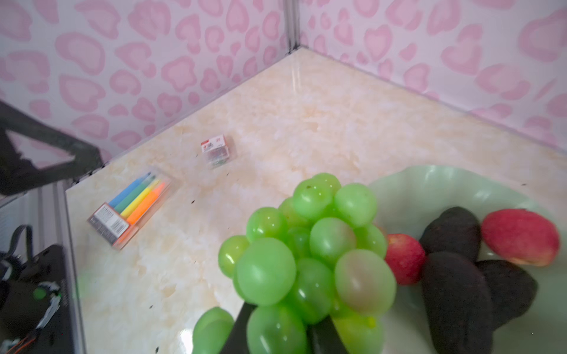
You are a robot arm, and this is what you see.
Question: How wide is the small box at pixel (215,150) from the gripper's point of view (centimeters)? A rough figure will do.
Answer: ~5 centimeters

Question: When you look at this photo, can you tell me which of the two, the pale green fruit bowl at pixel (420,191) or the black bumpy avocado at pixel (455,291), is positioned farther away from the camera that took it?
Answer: the pale green fruit bowl

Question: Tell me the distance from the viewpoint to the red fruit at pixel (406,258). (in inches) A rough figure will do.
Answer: ~9 inches

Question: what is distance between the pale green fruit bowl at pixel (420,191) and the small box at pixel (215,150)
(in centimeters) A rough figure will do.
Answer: ~35 centimeters

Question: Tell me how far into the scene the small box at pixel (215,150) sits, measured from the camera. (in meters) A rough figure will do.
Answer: ~0.40 meters

